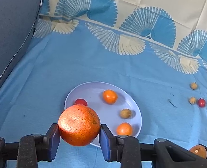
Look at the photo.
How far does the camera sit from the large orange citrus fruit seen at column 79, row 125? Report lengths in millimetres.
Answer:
Approx. 128 mm
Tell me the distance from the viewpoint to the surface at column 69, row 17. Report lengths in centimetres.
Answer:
Approx. 65 cm
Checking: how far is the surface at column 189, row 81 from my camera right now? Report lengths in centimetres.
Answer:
Approx. 65 cm
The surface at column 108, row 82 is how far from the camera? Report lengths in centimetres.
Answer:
Approx. 52 cm
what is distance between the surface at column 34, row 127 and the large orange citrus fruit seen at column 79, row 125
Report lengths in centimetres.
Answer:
Approx. 27 cm
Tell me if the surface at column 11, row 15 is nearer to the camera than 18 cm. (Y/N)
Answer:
N
